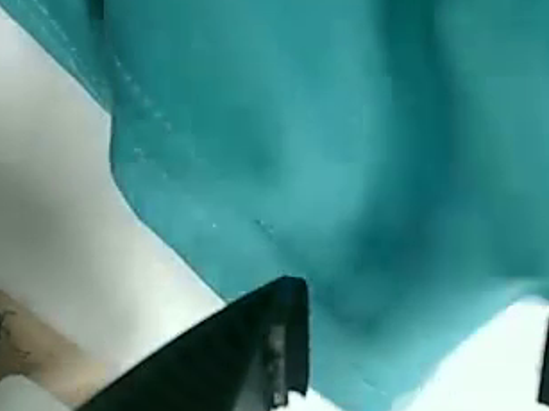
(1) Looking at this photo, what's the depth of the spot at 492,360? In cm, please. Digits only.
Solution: 18.9
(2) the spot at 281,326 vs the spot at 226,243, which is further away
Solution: spot at 226,243
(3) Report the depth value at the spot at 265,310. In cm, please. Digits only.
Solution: 12.6
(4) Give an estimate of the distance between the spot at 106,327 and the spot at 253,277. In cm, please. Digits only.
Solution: 4.0
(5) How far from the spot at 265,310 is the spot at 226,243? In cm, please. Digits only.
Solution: 5.0
